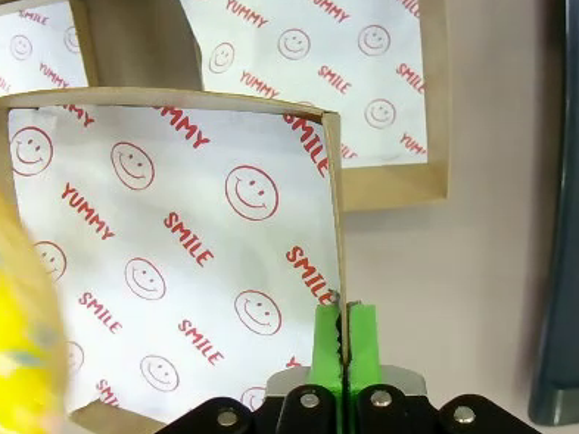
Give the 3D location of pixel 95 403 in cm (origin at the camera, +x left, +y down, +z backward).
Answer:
(8.2, 7.8, -20.6)

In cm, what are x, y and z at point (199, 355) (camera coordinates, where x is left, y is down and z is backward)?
(3.1, 4.8, -17.8)

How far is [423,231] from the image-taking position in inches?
13.32

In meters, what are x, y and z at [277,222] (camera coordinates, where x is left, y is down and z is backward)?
(0.003, 0.002, -0.151)

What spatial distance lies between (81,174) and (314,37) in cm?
16.7

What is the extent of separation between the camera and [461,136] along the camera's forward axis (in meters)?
0.304

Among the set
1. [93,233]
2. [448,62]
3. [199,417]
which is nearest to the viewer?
[199,417]

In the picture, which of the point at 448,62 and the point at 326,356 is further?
the point at 448,62

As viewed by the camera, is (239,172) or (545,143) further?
(545,143)

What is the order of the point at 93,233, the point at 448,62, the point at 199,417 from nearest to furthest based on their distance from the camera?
the point at 199,417 < the point at 93,233 < the point at 448,62

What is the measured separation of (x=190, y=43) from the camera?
0.301 metres

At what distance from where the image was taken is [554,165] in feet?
0.986

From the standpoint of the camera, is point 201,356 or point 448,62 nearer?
point 201,356

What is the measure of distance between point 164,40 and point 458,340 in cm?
29.3

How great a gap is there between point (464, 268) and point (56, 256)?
10.33 inches

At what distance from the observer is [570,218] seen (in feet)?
1.019

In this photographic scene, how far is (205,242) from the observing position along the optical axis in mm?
161

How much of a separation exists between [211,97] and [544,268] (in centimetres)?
28.6

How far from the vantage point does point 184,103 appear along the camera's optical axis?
0.145 meters

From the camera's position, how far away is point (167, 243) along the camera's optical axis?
0.543 ft

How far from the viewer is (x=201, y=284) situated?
0.549 ft

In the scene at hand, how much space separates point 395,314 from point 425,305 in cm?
2.2

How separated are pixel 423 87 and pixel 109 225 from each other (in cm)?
19.7
